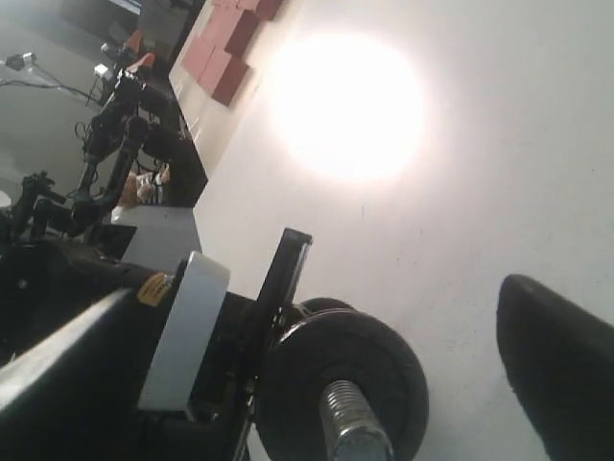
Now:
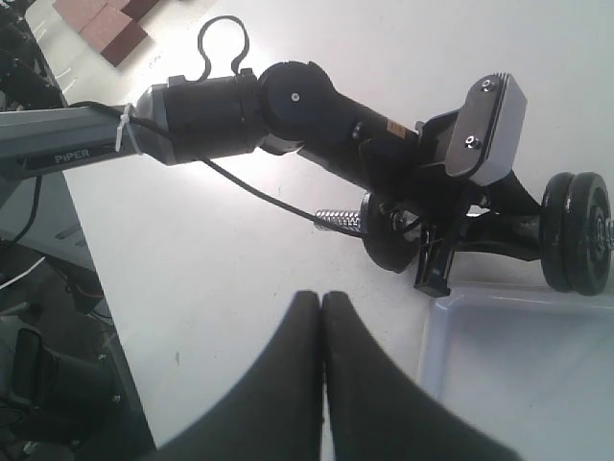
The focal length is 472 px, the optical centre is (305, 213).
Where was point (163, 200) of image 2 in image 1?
[266, 234]
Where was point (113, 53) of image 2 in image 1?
[222, 93]
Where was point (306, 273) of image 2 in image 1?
[401, 310]
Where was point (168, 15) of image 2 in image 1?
[263, 40]
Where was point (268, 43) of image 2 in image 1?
[347, 37]
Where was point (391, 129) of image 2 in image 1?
moved
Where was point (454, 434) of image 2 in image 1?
on the gripper
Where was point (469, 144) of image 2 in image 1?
moved
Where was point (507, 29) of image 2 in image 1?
out of view
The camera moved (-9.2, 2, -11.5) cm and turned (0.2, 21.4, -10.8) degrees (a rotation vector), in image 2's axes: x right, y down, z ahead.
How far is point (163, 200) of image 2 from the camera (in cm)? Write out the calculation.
Same point in image 1: (266, 234)
Lens distortion: small
Without the rotation = (266, 234) rotated by (-0.2, -21.4, 10.8) degrees = (71, 212)
Disparity in x = 71 - 163 = -92 px
Pixels from centre = 71 - 305 = -234 px
Depth = (focal length * move right - pixels from centre * move ahead) / disparity = (472 * (-9.2) - (-234) * (-11.5)) / (-92) = (-4342.4 - 2691) / (-92) = -7033.4 / (-92) = 76.5 cm
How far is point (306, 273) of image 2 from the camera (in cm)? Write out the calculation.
Same point in image 1: (401, 310)
Lens distortion: small
Without the rotation = (401, 310) rotated by (-0.2, -21.4, 10.8) degrees = (203, 311)
Disparity in x = 203 - 306 = -103 px
Pixels from centre = 203 - 305 = -102 px
Depth = (focal length * move right - pixels from centre * move ahead) / disparity = (472 * (-9.2) - (-102) * (-11.5)) / (-103) = (-4342.4 - 1173) / (-103) = -5515.4 / (-103) = 53.5 cm
